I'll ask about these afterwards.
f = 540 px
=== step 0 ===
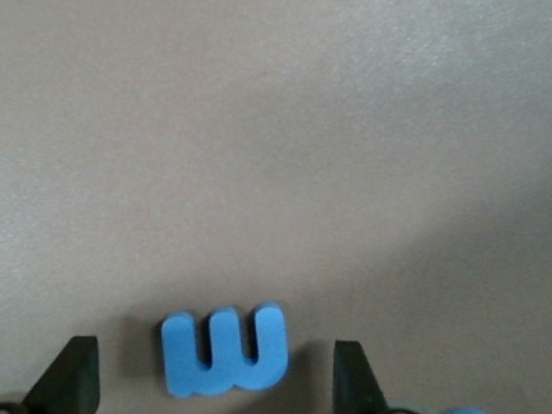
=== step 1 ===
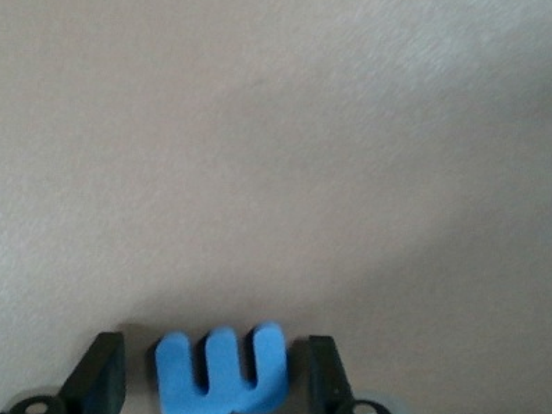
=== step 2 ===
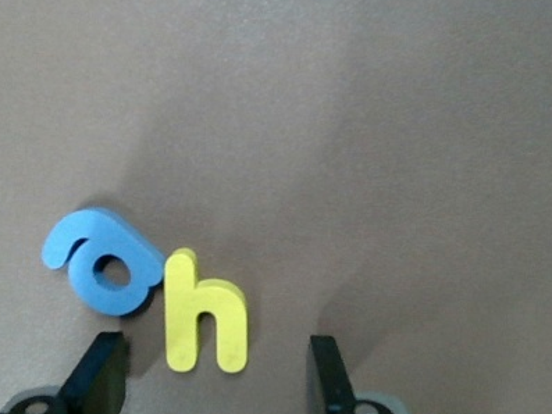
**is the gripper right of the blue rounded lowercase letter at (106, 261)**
Yes.

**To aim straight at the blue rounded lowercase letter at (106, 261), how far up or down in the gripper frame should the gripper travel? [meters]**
Up by 0.037 meters.

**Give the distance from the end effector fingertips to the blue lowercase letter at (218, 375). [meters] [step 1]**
0.014 meters.

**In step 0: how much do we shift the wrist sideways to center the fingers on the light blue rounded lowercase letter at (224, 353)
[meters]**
Right by 0.003 meters.

